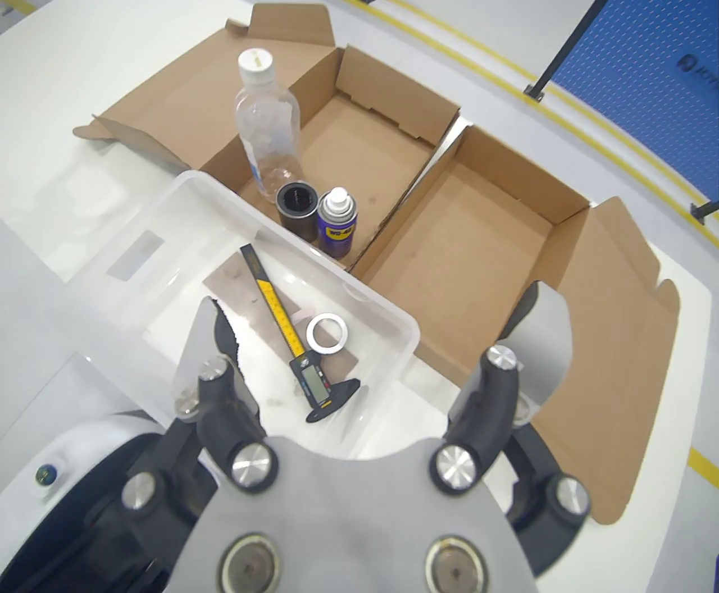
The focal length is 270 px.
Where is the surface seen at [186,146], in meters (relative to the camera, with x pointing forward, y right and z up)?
(0.331, -0.218, 0.175)

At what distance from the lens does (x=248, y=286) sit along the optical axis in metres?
0.342

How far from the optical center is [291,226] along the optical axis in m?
0.320

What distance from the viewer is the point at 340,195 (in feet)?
0.872

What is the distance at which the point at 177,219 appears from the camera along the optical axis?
29.5 centimetres

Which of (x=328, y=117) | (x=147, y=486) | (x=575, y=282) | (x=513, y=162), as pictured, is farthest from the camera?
(x=328, y=117)

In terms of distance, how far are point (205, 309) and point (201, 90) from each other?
468mm

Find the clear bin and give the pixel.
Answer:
(112, 281)

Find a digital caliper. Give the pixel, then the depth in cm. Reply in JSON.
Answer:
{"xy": [281, 322], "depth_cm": 32.5}

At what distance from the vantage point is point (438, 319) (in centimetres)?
36.0

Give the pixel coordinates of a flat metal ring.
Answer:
[311,335]

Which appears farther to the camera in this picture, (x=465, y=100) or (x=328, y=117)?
(x=465, y=100)

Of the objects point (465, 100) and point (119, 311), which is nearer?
point (119, 311)

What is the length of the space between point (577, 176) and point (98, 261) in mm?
2227

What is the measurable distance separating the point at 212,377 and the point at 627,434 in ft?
1.692

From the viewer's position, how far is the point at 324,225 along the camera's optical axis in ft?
0.950

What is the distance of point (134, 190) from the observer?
36.7 centimetres

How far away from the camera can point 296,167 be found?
330mm

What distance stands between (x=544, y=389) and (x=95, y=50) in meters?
0.813

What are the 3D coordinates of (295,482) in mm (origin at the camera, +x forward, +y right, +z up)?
(56, -13, -42)
